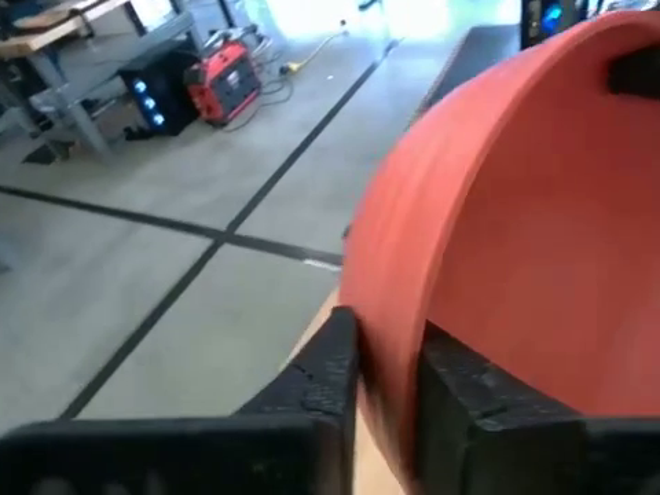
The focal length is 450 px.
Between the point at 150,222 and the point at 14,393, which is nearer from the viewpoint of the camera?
the point at 14,393

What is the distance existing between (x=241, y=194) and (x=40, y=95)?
1496 mm

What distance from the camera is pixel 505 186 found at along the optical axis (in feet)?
0.503

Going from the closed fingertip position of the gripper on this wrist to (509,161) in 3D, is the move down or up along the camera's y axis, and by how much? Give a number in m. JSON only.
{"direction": "up", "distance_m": 0.049}

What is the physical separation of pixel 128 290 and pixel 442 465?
6.878ft

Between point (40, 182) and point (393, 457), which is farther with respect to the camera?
point (40, 182)

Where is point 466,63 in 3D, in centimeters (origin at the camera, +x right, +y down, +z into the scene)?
(83.8, -112.4, 271.0)

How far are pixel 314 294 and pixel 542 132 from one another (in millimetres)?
1541

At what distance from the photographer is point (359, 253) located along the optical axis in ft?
0.347

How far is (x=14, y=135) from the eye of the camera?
12.647 ft

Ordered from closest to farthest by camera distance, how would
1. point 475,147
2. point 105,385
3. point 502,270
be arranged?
point 475,147
point 502,270
point 105,385

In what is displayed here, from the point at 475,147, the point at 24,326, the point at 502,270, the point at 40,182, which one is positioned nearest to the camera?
the point at 475,147

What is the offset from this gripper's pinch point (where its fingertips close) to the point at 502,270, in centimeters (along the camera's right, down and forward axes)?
(5.3, -1.1, 5.6)

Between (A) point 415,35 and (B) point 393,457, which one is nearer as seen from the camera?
(B) point 393,457

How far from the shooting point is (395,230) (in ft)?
0.307

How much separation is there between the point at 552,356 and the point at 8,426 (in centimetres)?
194.9

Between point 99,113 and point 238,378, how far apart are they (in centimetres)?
229.6

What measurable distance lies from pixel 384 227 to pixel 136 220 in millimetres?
2488

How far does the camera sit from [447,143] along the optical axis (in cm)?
9.1

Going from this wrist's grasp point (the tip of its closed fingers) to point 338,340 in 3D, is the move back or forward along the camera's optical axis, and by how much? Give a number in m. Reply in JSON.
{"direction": "back", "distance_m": 0.023}

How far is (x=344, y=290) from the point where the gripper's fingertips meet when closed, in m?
0.012

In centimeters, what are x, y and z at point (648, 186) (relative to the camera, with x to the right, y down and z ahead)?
(11.8, -2.3, 16.1)

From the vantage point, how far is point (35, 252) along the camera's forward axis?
237.6 centimetres

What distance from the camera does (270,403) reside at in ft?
0.202

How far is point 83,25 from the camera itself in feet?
7.994

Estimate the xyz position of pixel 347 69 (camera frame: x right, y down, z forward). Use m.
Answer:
(0.121, -1.239, 3.100)

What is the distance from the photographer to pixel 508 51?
2699 millimetres
